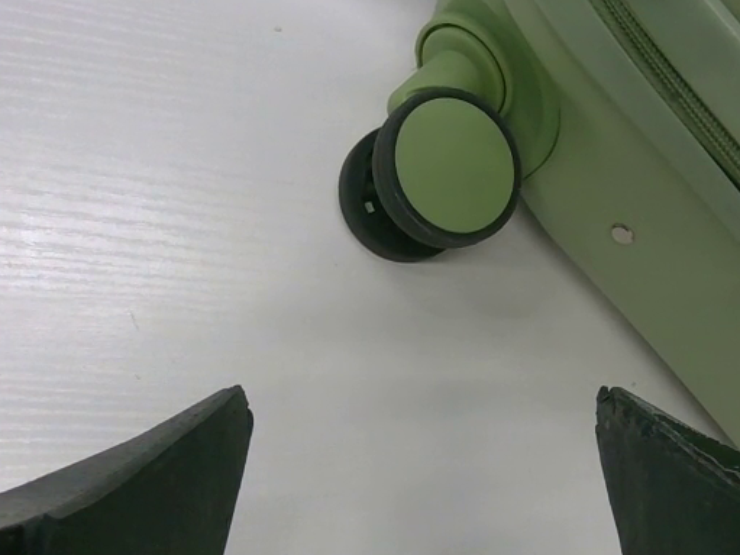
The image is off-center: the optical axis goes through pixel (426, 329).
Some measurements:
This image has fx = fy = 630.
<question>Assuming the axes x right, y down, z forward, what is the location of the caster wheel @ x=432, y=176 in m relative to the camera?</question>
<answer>(0.002, -0.051, 0.207)</answer>
